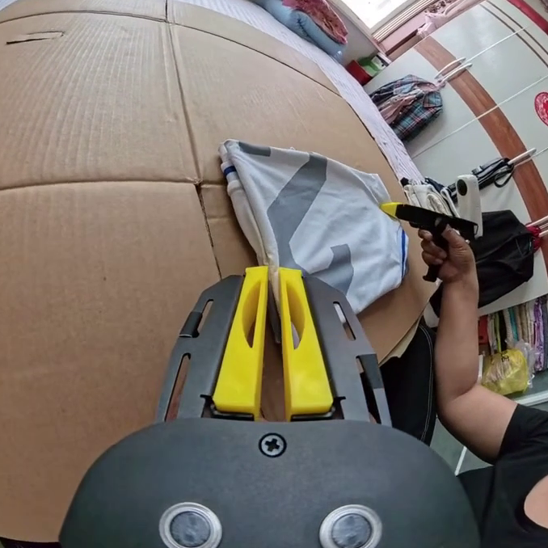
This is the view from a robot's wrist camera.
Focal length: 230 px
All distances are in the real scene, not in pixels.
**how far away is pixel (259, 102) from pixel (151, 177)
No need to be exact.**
32 cm

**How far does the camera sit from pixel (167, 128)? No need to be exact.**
23 cm

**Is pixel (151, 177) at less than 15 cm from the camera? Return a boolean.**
false

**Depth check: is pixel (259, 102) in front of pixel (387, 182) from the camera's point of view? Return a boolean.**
true

